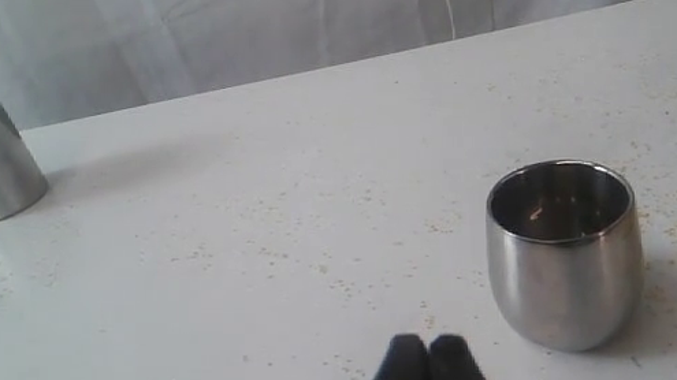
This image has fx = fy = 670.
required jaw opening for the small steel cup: 69 millimeters
